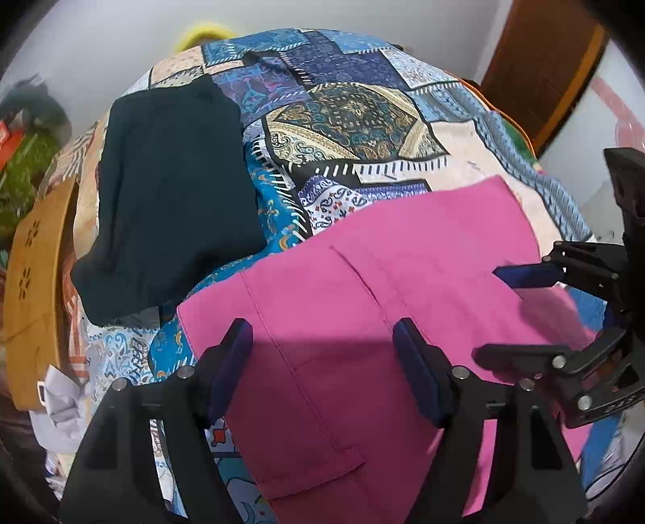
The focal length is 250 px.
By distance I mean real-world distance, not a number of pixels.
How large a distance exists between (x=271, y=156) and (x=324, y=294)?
173mm

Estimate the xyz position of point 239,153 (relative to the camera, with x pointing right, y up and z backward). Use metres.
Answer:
(-0.083, 0.105, -0.218)

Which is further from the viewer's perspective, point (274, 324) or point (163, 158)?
point (163, 158)

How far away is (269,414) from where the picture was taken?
90mm

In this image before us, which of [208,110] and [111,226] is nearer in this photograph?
[111,226]

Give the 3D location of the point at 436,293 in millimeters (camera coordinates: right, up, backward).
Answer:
(61, -18, -125)

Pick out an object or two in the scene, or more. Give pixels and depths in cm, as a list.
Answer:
- patchwork bedspread (355, 117): 27.5 cm
- dark navy garment (169, 194): 21.2 cm
- pants (363, 306): 11.9 cm

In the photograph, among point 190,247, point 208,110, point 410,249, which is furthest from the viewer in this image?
point 208,110

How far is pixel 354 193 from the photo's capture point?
201 mm

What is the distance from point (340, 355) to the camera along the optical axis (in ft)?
0.35

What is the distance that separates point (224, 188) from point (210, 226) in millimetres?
39

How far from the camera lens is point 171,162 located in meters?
0.22

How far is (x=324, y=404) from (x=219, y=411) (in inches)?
1.80

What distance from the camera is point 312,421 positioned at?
0.09 m

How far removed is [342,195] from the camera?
0.660 ft

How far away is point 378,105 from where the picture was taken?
29.9 centimetres

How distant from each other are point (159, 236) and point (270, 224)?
11.4 centimetres

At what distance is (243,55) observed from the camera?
1.281ft
